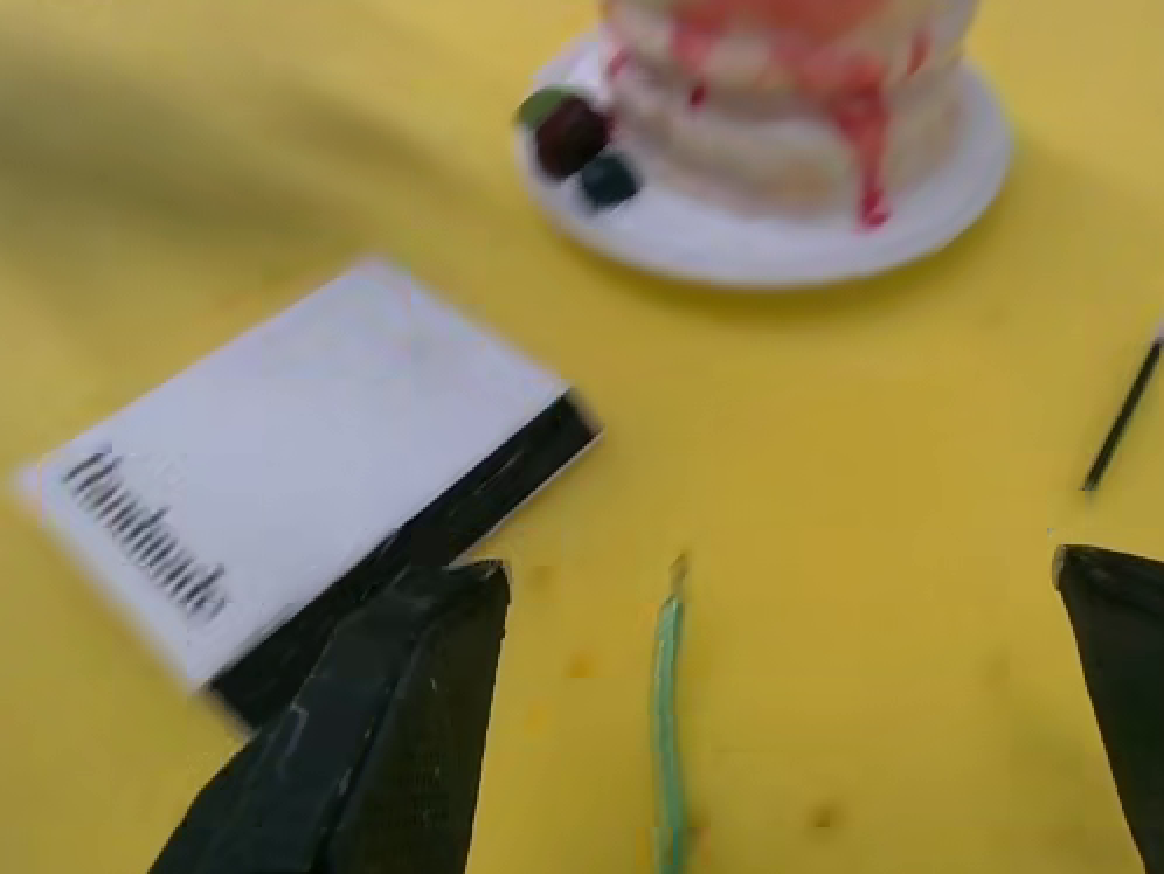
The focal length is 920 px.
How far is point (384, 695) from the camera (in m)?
0.07
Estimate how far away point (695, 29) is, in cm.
18.3
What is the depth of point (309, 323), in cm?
19.5
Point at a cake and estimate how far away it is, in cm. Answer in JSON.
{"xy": [781, 59], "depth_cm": 18.0}
